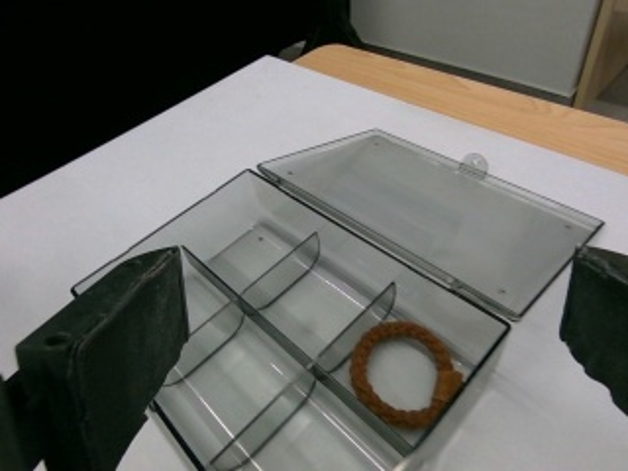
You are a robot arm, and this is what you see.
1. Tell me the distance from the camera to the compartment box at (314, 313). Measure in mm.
approx. 240 mm
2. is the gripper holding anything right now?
No, nothing between the fingers
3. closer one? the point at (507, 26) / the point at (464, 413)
the point at (464, 413)
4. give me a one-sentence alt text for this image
An open, see-through divided box on a white table, with a brown braided ring in one of its sections.
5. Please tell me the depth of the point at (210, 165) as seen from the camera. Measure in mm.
approx. 363 mm
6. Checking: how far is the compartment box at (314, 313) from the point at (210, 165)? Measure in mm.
approx. 182 mm
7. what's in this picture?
A clear grey box with dividers sits open on a white tabletop with a brown woven loop inside, and dark gripper fingers show at the left and right edges.
